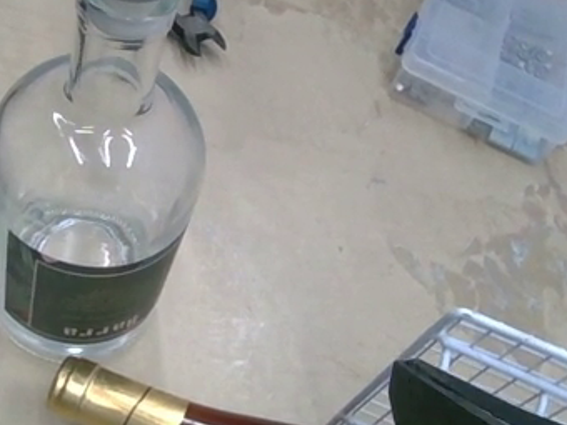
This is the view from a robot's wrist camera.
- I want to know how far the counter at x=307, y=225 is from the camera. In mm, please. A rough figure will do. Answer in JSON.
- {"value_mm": 480}
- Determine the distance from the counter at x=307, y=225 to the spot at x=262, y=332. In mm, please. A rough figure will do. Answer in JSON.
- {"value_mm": 87}
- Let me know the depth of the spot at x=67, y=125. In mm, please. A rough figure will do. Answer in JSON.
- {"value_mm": 264}
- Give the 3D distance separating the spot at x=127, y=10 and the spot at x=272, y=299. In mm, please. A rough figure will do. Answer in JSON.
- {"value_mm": 253}
